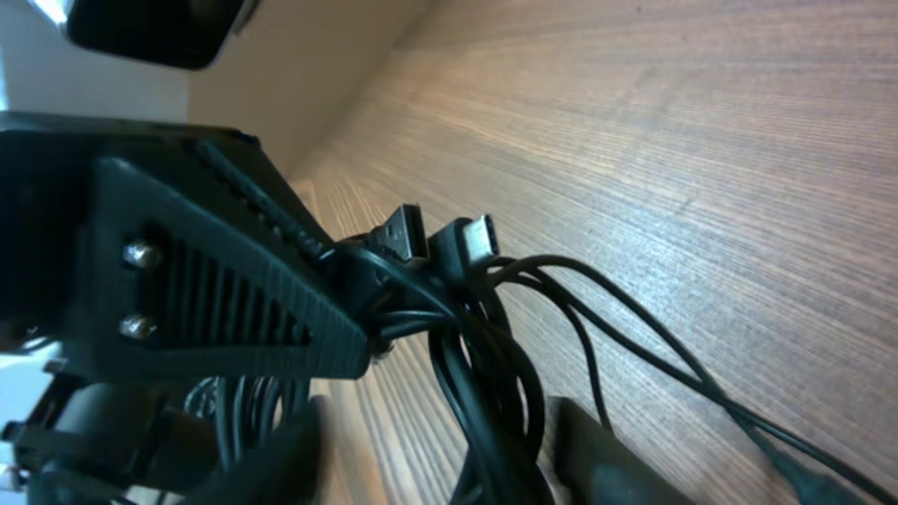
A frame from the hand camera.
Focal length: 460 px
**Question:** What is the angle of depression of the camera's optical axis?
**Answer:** 35 degrees

